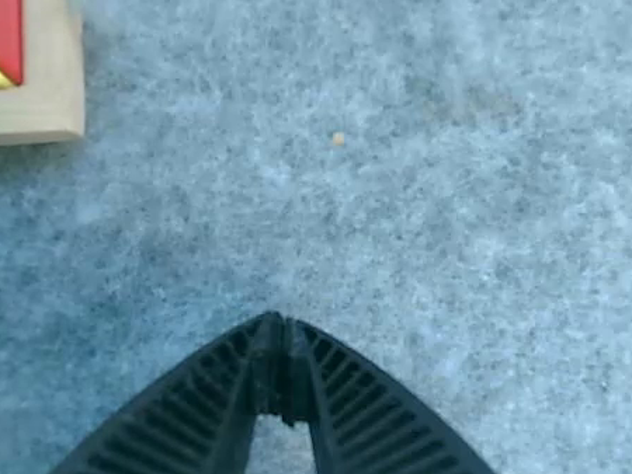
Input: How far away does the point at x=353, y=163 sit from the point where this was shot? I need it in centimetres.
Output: 13.8 centimetres.
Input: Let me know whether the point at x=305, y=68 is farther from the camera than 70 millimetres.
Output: Yep.
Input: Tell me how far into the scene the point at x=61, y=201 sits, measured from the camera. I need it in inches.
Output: 5.3 inches.
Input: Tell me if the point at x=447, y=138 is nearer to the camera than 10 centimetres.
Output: Nope.
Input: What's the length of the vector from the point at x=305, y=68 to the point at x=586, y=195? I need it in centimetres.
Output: 6.8 centimetres.
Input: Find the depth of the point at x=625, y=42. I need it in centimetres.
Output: 14.2 centimetres.
